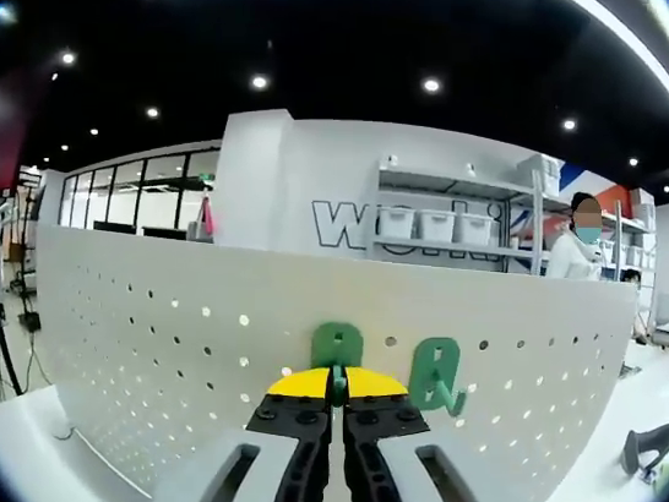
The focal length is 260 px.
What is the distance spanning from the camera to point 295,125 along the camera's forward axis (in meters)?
2.633

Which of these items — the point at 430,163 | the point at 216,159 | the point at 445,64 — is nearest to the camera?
the point at 445,64

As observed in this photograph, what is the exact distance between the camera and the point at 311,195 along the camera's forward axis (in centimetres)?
259.3

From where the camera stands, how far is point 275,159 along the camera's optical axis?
7.816ft

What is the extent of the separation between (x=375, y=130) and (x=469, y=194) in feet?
3.897

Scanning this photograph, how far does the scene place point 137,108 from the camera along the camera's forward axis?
2698 millimetres

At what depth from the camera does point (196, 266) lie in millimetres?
137

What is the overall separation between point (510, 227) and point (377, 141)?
5.566 ft

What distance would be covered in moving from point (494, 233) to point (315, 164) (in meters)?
2.039

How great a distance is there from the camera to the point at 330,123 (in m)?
2.589

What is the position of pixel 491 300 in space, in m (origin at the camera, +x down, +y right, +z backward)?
(0.026, 0.081, -0.115)

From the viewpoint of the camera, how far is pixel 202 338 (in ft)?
0.446

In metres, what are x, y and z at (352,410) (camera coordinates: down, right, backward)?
(0.056, 0.006, -0.079)

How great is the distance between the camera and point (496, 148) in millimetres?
2387

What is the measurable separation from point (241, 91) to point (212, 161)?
3.614 ft

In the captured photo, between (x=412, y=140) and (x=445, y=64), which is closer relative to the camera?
(x=445, y=64)

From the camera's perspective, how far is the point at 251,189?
94.46 inches

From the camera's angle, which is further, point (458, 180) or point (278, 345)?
point (458, 180)

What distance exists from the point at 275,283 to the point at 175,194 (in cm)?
407.6

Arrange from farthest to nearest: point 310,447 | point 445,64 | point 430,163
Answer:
point 430,163
point 445,64
point 310,447

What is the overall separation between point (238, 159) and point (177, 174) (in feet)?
5.645

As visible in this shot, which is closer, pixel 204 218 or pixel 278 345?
pixel 278 345

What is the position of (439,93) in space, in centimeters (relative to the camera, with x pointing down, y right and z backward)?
(-170.4, 113.0, -226.2)
